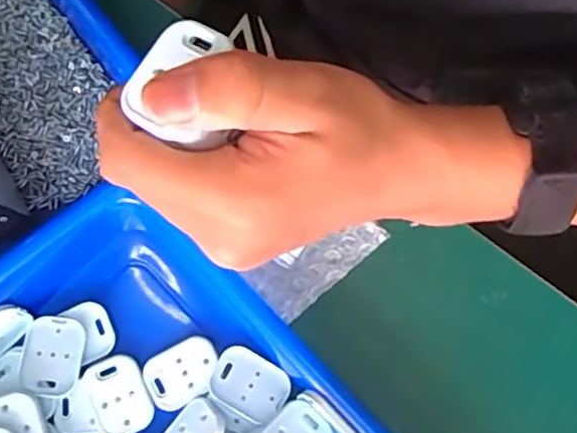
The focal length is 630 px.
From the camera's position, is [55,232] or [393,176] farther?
[55,232]

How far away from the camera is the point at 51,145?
0.343 meters

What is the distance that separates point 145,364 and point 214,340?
0.125 ft

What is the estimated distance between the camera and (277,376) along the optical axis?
325 millimetres

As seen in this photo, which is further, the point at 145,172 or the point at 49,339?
the point at 49,339

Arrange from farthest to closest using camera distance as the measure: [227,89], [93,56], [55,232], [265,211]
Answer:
[93,56]
[55,232]
[265,211]
[227,89]

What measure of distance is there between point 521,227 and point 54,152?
243 mm

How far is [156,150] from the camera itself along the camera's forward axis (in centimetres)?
20.6

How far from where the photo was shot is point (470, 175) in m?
0.240

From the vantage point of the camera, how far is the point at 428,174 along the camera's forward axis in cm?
24.1

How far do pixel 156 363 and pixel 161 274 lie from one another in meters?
0.046

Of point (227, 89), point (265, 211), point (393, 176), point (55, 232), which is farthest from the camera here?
point (55, 232)

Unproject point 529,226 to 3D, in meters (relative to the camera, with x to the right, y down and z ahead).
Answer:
(0.098, 0.004, 0.257)

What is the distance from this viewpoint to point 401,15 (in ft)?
1.040

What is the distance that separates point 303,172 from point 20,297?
18.9cm

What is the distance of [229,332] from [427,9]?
0.632 ft

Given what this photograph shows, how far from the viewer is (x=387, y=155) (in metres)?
0.233

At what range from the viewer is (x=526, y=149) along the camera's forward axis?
241 millimetres

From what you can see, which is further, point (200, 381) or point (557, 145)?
point (200, 381)

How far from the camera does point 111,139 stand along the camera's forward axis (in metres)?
0.206

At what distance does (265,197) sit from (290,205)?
0.010m

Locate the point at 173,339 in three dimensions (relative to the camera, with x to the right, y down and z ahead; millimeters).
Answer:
(-61, 65, 331)

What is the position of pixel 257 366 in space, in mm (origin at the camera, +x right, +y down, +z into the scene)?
(-16, 78, 326)
